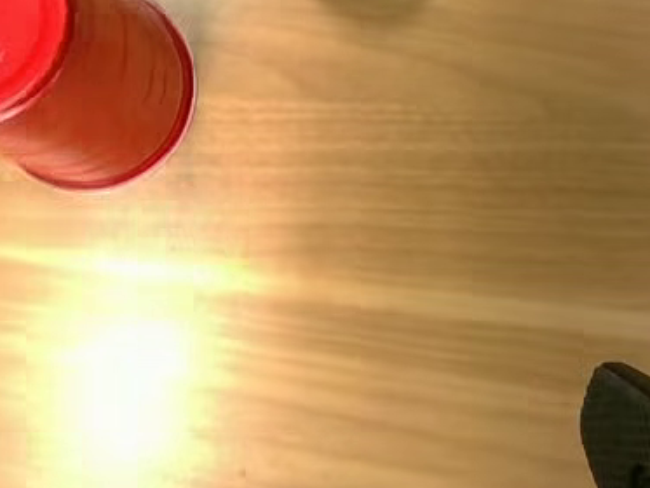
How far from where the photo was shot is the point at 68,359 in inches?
11.62

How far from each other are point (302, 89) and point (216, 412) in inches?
5.67

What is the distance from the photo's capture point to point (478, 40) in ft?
0.963

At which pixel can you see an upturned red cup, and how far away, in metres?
[25,51], 0.179 metres

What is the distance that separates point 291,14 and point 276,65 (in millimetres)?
23

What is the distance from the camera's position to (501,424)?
0.303 m

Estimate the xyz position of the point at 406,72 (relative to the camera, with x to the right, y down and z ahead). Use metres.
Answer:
(0.035, -0.074, 0.293)

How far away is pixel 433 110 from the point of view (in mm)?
295

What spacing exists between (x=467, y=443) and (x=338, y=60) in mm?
172

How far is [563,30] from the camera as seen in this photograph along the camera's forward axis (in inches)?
11.60

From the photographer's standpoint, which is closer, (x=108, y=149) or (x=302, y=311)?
(x=108, y=149)

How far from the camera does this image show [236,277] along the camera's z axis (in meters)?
0.296

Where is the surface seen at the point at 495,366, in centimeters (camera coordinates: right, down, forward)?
(7.1, 5.1, 30.2)

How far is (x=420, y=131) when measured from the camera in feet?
0.968

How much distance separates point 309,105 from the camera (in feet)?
0.960

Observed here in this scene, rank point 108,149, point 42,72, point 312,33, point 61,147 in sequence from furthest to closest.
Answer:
point 312,33, point 108,149, point 61,147, point 42,72

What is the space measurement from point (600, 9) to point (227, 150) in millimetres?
171

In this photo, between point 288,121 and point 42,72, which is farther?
point 288,121
